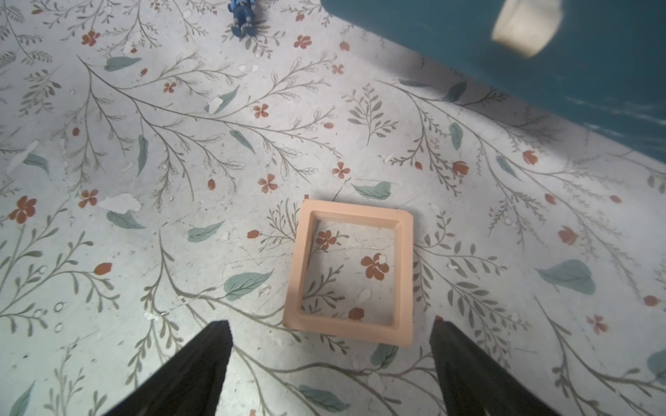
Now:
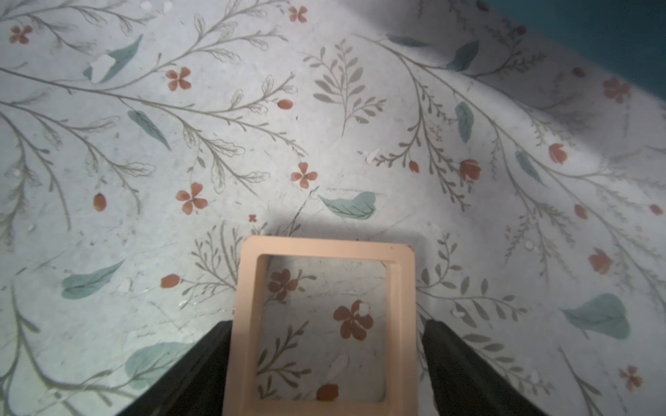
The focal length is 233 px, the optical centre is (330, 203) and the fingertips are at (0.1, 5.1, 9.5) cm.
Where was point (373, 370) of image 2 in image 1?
[388, 301]
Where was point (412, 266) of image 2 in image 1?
[415, 224]
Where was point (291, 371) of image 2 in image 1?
[331, 297]
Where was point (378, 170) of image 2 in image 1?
[392, 167]
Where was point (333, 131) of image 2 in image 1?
[361, 142]
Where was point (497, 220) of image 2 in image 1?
[482, 203]
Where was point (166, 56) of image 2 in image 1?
[253, 97]
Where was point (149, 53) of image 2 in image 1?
[243, 95]
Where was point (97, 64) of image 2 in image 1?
[212, 103]
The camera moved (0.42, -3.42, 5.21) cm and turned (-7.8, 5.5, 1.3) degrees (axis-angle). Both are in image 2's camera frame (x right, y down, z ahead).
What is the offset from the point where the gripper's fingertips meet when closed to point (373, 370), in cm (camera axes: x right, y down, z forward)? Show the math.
Match in image 1: (388, 301)
Lens distortion: small
With the camera's turn undone = (388, 301) rotated by (7.8, -5.5, -1.3) degrees = (364, 263)
Parallax in y = 263 - 370 = -107 px
Pixels from centre = 263 - 203 = 60 px
Depth = (focal length · move down - pixels from centre · move ahead) / parallax = (233 · (-3.42) - 60 · 5.21) / (-107) = (-796.86 - 312.6) / (-107) = -1109.46 / (-107) = 10.4 cm
Right of the camera ≈ 1.9 cm
Down from the camera ≈ 7.0 cm
From the fingertips = (right, down, depth) - fingertips = (1.9, 7.0, 10.4) - (0.1, 5.1, 9.5) = (1.8, 1.9, 0.9) cm
Between the fingers? no
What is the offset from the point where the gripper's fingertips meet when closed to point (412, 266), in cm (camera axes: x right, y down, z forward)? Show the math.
Match in image 1: (415, 224)
Lens distortion: small
With the camera's turn undone = (415, 224) rotated by (7.8, -5.5, -1.3) degrees = (390, 190)
Parallax in y = 190 - 266 = -76 px
Pixels from centre = 190 - 203 = -13 px
Depth = (focal length · move down - pixels from centre · move ahead) / parallax = (233 · (-3.42) - (-13) · 5.21) / (-76) = (-796.86 - (-67.73)) / (-76) = -729.13 / (-76) = 9.6 cm
Right of the camera ≈ 3.4 cm
Down from the camera ≈ 2.4 cm
From the fingertips = (right, down, depth) - fingertips = (3.4, 2.4, 9.6) - (0.1, 5.1, 9.5) = (3.3, -2.7, 0.1) cm
Between the fingers? no
